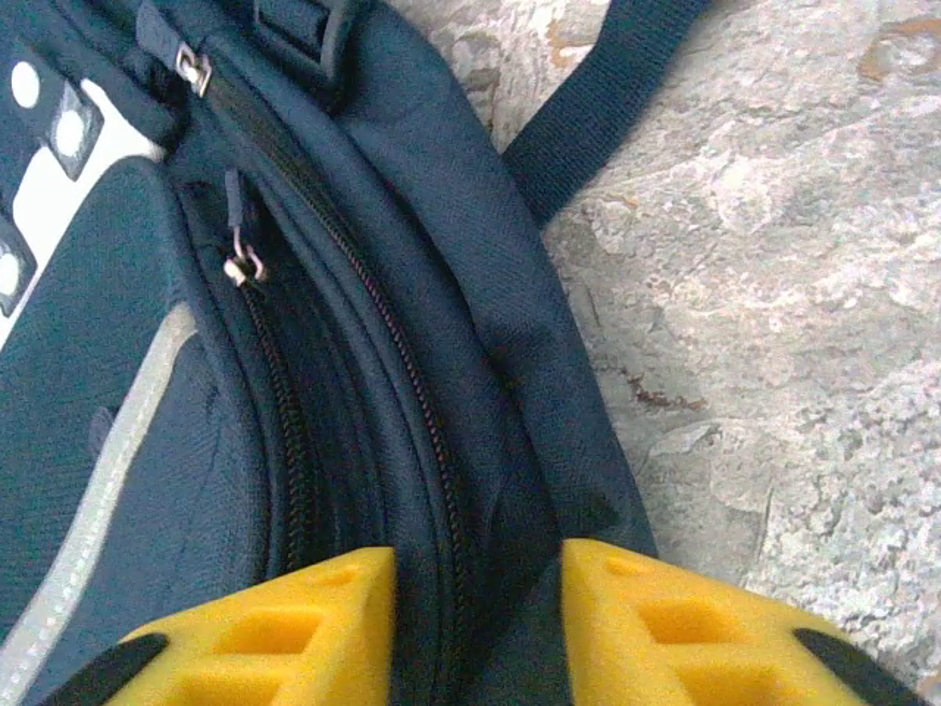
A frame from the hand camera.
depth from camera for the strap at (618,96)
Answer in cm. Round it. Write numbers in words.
fourteen centimetres

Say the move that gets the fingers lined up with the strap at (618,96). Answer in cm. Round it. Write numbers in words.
three centimetres to the right, then seven centimetres up

